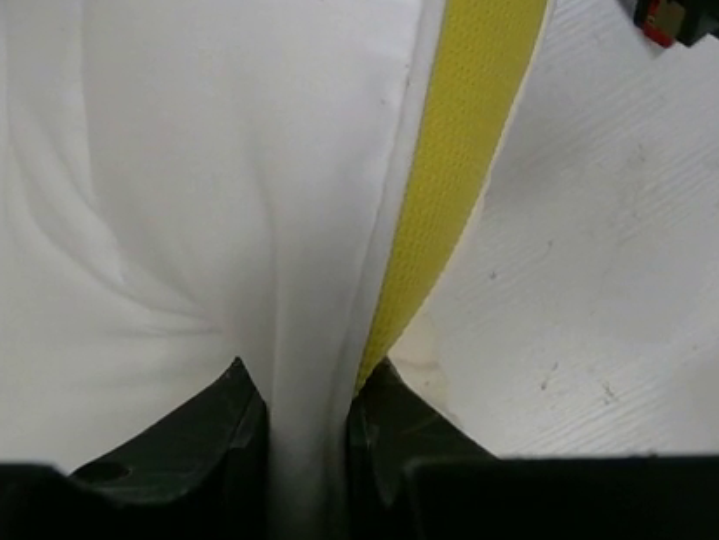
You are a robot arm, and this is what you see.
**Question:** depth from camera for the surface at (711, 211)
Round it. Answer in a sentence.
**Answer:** The picture puts the surface at (711, 211) at a depth of 13 inches.

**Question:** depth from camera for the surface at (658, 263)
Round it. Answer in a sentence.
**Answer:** The picture puts the surface at (658, 263) at a depth of 14 inches.

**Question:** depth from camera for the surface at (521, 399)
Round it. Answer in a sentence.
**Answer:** The picture puts the surface at (521, 399) at a depth of 14 inches.

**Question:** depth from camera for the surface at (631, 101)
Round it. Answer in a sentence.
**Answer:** The picture puts the surface at (631, 101) at a depth of 13 inches.

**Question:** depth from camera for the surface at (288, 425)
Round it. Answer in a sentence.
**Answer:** The picture puts the surface at (288, 425) at a depth of 4 inches.

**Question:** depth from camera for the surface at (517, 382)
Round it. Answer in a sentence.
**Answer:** The picture puts the surface at (517, 382) at a depth of 14 inches.

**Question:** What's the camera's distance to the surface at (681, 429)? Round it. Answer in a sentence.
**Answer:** The estimated depth of the surface at (681, 429) from the camera is 14 inches.

